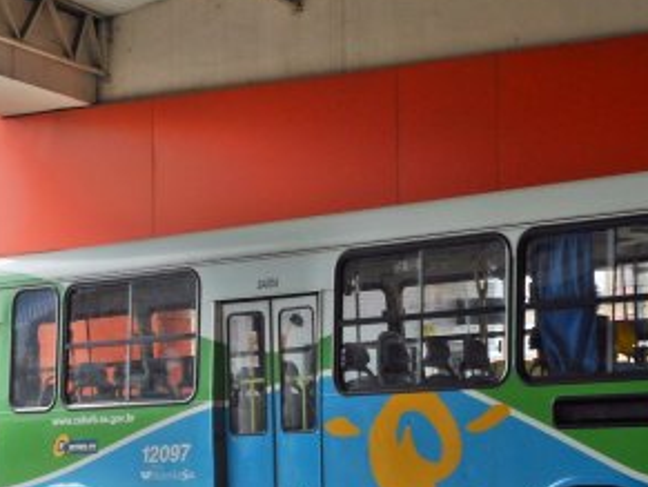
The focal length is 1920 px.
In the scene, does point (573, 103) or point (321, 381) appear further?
point (573, 103)

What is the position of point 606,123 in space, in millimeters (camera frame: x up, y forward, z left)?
(1195, 18966, -2807)

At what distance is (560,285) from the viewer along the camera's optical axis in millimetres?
12857

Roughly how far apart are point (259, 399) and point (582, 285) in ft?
10.0

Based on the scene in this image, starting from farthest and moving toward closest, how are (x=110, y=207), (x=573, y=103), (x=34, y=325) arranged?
(x=110, y=207) > (x=573, y=103) > (x=34, y=325)

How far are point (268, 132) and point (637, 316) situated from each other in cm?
951

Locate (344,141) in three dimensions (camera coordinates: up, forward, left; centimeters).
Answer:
(111, 2076, -22)

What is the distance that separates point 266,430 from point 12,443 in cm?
285

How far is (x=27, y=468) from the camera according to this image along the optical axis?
1621cm

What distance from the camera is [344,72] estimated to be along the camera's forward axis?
68.7 feet

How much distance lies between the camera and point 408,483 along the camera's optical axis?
1362 cm

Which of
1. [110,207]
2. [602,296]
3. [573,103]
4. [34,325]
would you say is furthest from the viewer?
[110,207]

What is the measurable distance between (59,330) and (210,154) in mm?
6101

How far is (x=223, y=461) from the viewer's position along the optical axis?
48.6ft

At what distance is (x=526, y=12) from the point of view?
19669 millimetres

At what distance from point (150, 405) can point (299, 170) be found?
6.27 metres

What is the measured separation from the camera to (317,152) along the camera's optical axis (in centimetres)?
2096

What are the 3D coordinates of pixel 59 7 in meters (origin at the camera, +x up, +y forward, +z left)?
(2.69, 22.10, 3.01)

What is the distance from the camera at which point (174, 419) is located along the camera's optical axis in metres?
15.1

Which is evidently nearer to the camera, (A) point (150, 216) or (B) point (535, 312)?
(B) point (535, 312)

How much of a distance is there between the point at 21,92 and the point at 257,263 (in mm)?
8090

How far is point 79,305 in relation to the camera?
52.4ft

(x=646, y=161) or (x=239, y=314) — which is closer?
(x=239, y=314)
